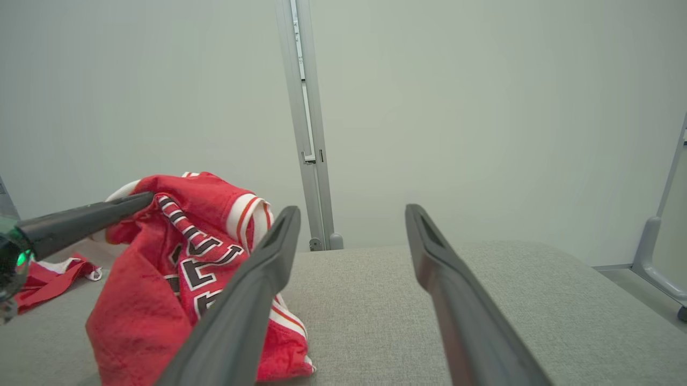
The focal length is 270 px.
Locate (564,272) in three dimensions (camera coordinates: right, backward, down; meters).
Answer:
(0.326, -0.376, 0.117)

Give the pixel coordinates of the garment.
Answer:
(145, 290)

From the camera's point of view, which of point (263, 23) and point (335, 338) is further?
point (263, 23)

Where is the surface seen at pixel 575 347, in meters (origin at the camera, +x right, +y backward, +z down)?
(0.240, -0.259, 0.159)

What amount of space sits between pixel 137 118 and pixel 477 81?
80.8 centimetres

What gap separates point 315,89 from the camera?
1.947 feet

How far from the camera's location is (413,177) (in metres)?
0.64

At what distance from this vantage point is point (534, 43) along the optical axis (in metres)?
0.55

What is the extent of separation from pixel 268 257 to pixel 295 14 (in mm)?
630

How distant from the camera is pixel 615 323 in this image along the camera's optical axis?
28.4 centimetres

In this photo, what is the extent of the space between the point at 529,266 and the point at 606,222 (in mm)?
499

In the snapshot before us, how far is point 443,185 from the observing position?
64.7cm

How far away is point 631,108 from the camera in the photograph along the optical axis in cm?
58.4

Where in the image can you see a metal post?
(308, 133)

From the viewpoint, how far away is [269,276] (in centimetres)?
8.0

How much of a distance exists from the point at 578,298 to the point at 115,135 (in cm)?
97.6

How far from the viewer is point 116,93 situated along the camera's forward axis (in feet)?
2.03

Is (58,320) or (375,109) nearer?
(58,320)

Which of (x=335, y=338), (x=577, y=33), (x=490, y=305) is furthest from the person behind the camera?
(x=577, y=33)
